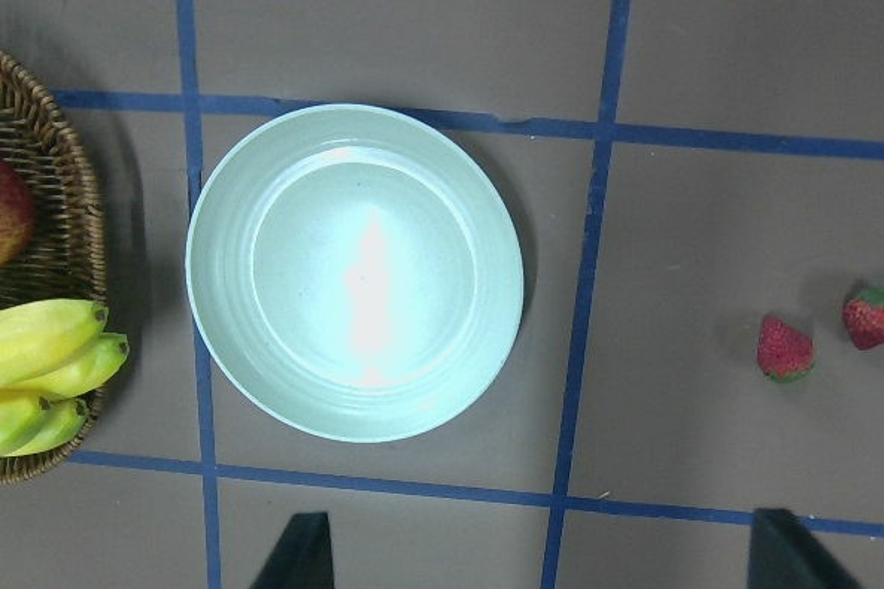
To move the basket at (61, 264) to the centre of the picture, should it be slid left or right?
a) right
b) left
a)
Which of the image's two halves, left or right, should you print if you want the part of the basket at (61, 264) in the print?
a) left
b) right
a)
